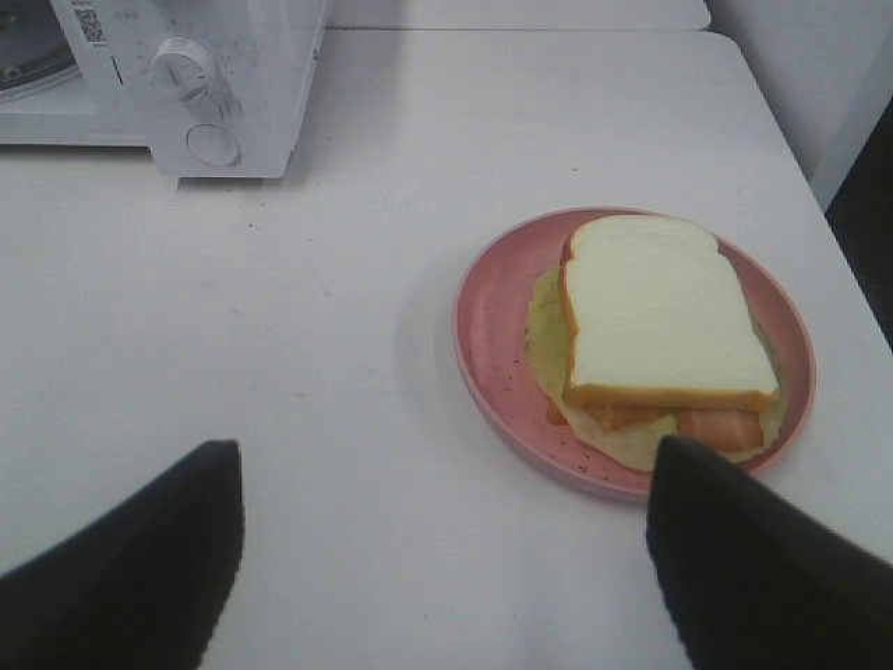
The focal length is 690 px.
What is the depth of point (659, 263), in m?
0.416
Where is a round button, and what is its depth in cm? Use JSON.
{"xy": [212, 145], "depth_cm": 49.6}
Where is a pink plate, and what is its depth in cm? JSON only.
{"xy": [497, 285], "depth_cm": 45.4}
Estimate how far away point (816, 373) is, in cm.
42.9
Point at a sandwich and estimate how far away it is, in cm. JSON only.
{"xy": [646, 348], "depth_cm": 37.5}
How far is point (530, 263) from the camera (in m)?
0.469
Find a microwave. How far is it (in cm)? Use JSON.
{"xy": [200, 83], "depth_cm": 44.0}
